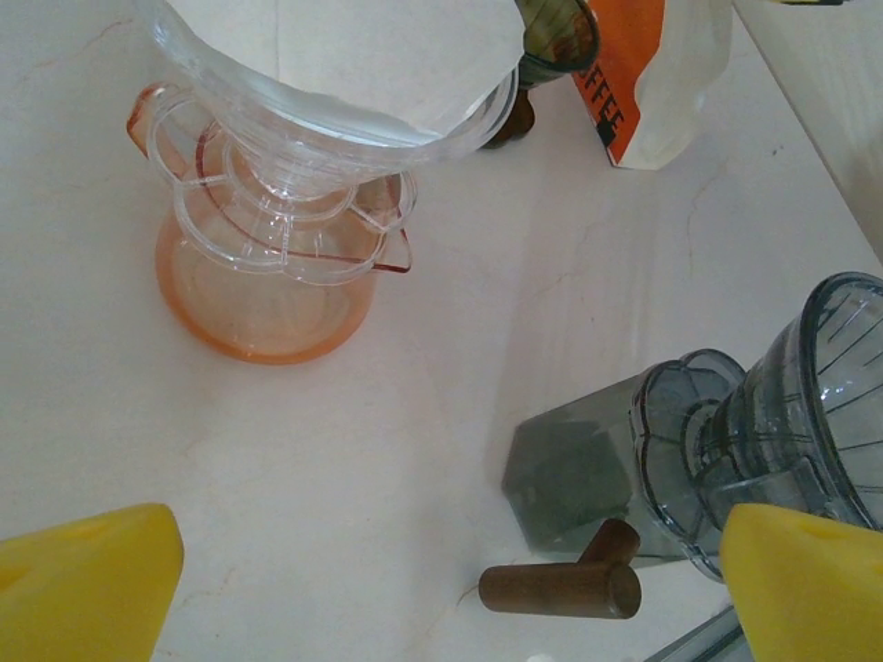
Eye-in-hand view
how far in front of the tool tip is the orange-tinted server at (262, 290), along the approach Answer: 184 millimeters
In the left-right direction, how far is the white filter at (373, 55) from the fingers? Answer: left: 18 millimeters
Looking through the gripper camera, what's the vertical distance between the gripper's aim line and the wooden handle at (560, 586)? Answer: down: 107 millimeters
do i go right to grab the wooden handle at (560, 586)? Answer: yes
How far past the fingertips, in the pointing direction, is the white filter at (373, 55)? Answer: 70 millimeters
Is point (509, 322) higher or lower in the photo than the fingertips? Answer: higher
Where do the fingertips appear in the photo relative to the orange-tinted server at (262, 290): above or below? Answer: below
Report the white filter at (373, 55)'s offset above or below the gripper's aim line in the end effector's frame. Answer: up: 75 millimeters
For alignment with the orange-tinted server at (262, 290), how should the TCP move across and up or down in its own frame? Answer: left: 93 millimeters, then down: 28 millimeters
